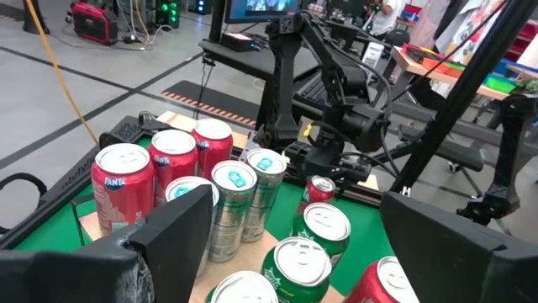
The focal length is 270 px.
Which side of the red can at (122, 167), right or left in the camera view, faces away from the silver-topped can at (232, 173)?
left
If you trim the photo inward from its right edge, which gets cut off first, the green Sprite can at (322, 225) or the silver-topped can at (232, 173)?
the green Sprite can
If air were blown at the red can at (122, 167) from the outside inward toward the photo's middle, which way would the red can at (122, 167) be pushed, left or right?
right
